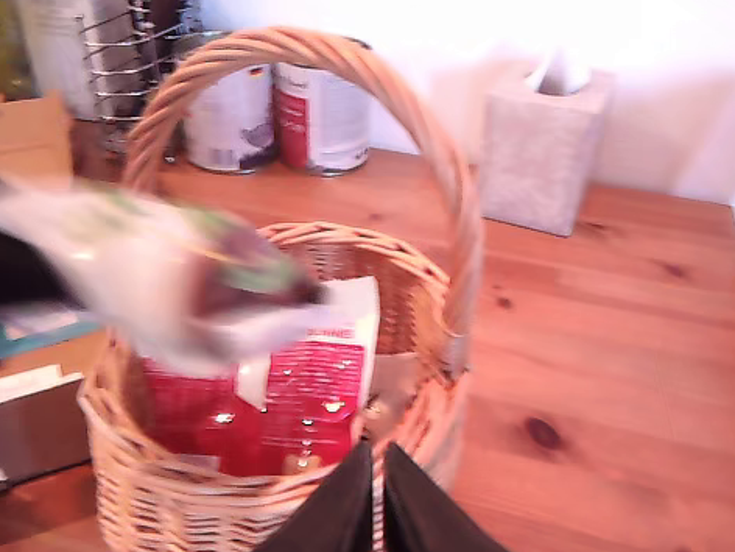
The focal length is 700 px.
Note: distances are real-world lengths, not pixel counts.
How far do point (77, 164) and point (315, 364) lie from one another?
533 mm

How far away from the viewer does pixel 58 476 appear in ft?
1.354

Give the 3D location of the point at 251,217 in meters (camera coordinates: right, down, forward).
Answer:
(-0.112, -0.056, 0.682)

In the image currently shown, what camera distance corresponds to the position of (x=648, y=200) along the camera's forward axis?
0.741 meters

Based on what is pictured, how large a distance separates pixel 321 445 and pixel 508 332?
0.271 m

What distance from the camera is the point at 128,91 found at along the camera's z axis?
78.7 cm

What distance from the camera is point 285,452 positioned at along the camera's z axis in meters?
0.313

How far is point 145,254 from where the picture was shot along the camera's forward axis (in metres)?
0.221

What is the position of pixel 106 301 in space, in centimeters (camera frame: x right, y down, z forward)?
(-8.2, 0.8, 22.2)

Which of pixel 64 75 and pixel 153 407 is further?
pixel 64 75

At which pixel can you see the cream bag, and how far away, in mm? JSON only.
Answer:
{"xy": [285, 392], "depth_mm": 325}

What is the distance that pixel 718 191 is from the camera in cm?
74.0

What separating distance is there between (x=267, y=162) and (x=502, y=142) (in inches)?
10.31

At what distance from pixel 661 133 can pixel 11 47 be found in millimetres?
701

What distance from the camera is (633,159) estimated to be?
74.8cm

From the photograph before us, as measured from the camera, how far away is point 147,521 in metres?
0.284

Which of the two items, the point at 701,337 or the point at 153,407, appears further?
the point at 701,337

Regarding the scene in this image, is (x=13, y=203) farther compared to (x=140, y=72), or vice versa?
(x=140, y=72)
